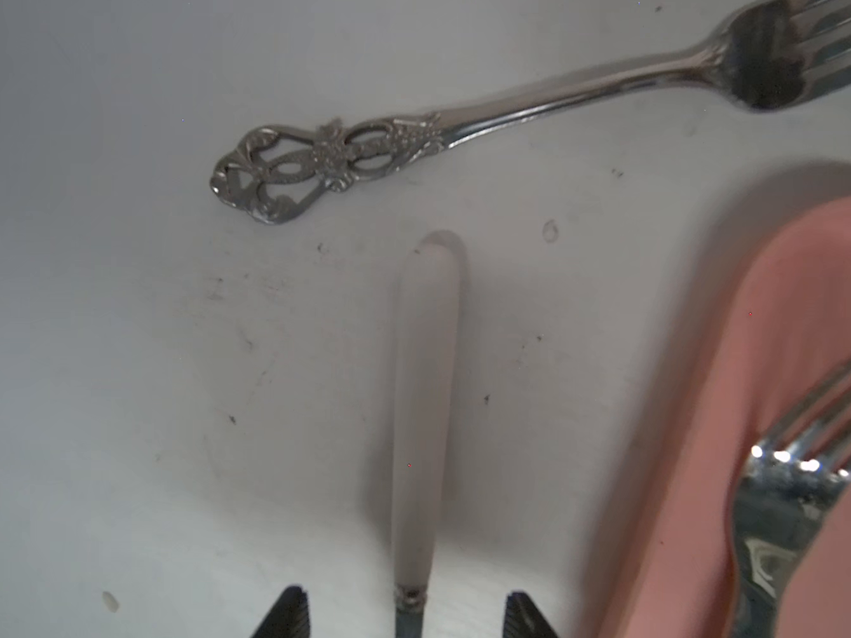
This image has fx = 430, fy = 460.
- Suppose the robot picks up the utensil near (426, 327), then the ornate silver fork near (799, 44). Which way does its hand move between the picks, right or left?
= right
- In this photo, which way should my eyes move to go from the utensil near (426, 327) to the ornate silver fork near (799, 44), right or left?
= right
